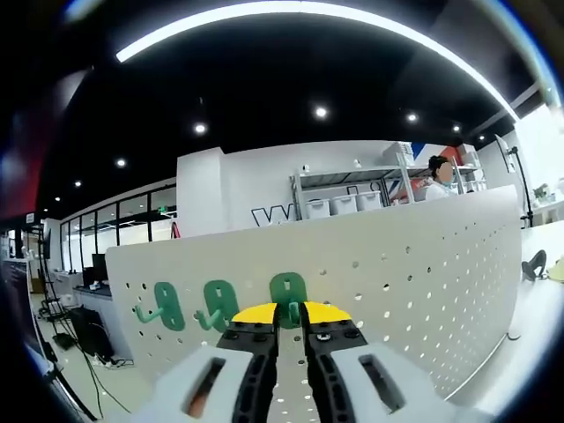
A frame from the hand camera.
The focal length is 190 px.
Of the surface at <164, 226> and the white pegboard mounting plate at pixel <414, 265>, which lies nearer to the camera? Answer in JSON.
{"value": "white pegboard mounting plate at pixel <414, 265>"}
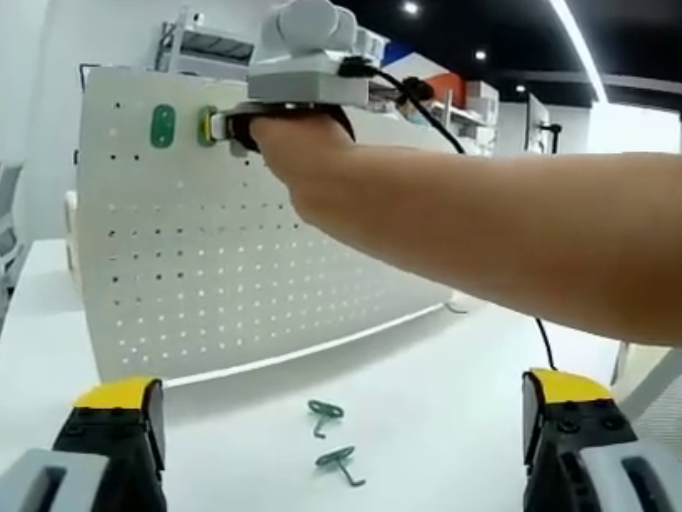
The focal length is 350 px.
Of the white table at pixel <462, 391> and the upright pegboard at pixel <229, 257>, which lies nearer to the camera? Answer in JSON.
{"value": "upright pegboard"}
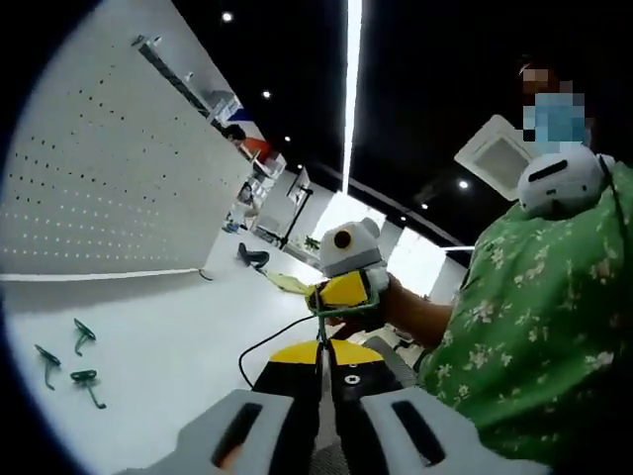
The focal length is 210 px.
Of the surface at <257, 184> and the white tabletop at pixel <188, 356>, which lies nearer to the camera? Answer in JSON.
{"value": "white tabletop at pixel <188, 356>"}
